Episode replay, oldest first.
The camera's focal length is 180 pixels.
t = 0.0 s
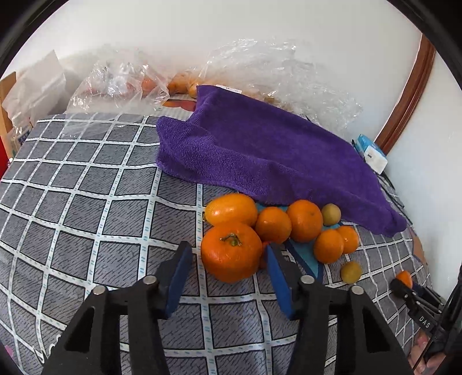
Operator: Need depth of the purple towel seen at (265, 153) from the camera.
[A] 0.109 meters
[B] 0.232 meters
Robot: [B] 0.232 meters
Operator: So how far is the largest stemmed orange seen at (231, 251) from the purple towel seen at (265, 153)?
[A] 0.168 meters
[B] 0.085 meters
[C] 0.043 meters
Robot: [A] 0.168 meters
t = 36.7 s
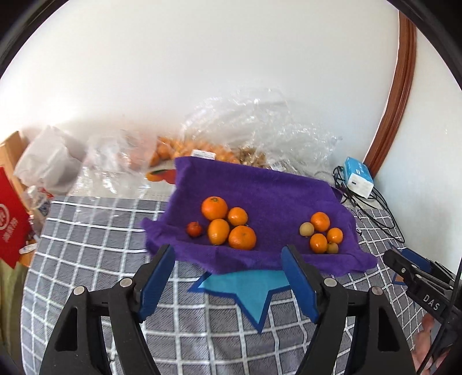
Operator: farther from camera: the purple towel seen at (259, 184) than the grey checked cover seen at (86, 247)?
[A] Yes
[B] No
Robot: [A] Yes
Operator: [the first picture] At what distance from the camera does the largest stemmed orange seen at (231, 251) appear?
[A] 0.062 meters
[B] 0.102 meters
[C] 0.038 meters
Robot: [B] 0.102 meters
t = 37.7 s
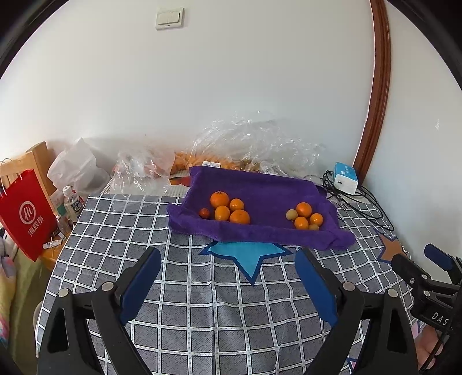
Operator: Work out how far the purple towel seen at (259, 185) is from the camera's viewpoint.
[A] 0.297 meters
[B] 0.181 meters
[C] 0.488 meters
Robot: [C] 0.488 meters
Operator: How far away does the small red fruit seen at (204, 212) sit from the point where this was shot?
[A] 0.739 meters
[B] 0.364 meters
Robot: [B] 0.364 meters
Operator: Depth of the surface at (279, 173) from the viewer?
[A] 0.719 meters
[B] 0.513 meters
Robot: [B] 0.513 meters
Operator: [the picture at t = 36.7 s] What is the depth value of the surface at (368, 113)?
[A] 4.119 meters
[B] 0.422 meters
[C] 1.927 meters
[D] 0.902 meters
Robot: [B] 0.422 meters
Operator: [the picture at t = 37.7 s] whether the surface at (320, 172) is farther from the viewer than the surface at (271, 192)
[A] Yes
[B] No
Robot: [A] Yes
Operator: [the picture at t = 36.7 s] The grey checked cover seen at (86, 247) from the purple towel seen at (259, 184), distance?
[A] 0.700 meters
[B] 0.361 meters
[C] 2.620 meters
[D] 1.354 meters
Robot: [B] 0.361 meters
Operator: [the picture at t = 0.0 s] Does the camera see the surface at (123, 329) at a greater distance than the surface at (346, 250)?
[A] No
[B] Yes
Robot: [A] No
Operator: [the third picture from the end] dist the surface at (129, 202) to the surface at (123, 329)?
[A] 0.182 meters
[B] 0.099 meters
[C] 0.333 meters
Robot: [B] 0.099 meters
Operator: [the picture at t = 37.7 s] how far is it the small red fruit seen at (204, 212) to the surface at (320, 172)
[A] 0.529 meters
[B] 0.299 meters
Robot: [A] 0.529 meters
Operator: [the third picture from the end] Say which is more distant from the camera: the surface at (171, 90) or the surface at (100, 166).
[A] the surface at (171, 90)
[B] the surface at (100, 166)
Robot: [A] the surface at (171, 90)
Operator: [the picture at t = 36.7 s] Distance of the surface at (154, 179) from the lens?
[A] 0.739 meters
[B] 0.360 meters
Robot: [B] 0.360 meters
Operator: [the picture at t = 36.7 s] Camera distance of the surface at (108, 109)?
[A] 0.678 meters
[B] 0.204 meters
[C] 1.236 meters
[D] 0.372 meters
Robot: [D] 0.372 meters
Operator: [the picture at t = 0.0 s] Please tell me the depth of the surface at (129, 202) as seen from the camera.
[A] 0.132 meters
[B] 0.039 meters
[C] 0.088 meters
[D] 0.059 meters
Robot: [A] 0.132 meters
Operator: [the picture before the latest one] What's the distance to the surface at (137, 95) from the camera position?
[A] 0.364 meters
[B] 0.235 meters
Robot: [A] 0.364 meters
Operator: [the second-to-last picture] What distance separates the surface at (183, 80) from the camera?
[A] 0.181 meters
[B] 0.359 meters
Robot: [B] 0.359 meters
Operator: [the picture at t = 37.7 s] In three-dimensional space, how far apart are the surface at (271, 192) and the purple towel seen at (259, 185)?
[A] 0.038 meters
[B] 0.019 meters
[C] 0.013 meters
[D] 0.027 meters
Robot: [A] 0.038 meters
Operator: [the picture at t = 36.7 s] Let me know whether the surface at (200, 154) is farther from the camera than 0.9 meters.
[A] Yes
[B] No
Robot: [B] No
